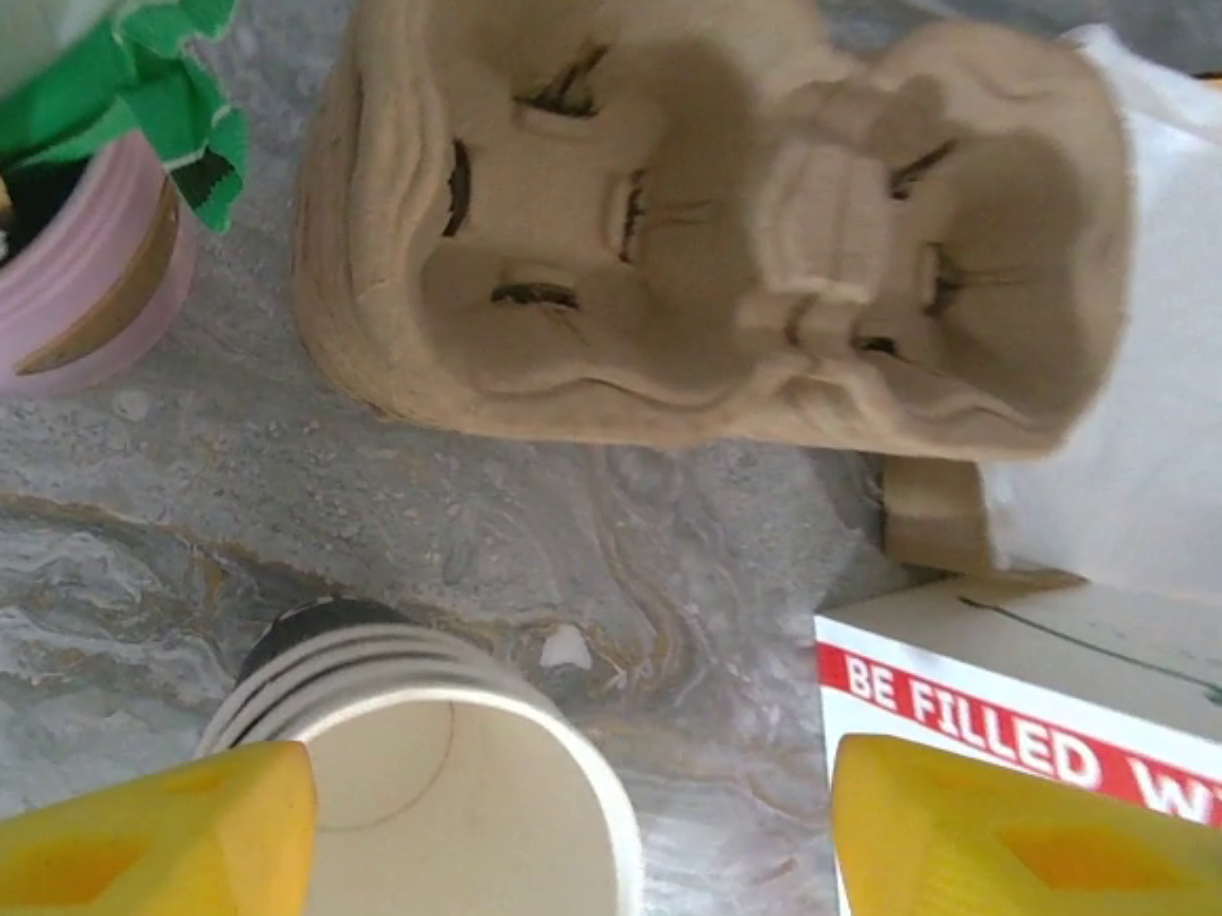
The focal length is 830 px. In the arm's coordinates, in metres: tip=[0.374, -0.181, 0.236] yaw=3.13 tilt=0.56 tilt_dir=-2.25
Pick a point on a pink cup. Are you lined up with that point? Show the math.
Pink cup: pixel (64, 281)
Where the gripper would land: (425, 641)
Offset right in the picture ≈ -0.063 m
Offset up in the picture ≈ 0.068 m
Picture right, in the arm's axes = (cos(yaw), sin(yaw)) = (cos(3.13), sin(3.13)) = (-1.000, 0.012)
Picture up, in the arm's axes = (-sin(yaw), cos(yaw)) = (-0.012, -1.000)
Move = offset right · picture right + offset up · picture up = -0.063 · (-1.000, 0.012) + 0.068 · (-0.012, -1.000) = (0.062, -0.069) m
Goal = tip + move = (0.374, -0.181) + (0.062, -0.069) = (0.436, -0.250) m
Distance to move = √(0.062² + (-0.069)²) = 0.093 m
Lined up (within 0.02 m)? 0.093 ≥ 0.02, so no
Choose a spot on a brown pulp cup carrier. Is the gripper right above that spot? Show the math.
Brown pulp cup carrier: pixel (716, 218)
Where the gripper would land: (425, 641)
Offset right in the picture ≈ 0.070 m
Offset up in the picture ≈ 0.092 m
Picture right, in the arm's axes = (cos(yaw), sin(yaw)) = (cos(3.13), sin(3.13)) = (-1.000, 0.012)
Picture up, in the arm's axes = (-sin(yaw), cos(yaw)) = (-0.012, -1.000)
Move = offset right · picture right + offset up · picture up = 0.070 · (-1.000, 0.012) + 0.092 · (-0.012, -1.000) = (-0.071, -0.091) m
Goal = tip + move = (0.374, -0.181) + (-0.071, -0.091) = (0.303, -0.272) m
Distance to move = √((-0.071)² + (-0.091)²) = 0.115 m
Lined up (within 0.02 m)? 0.115 ≥ 0.02, so no
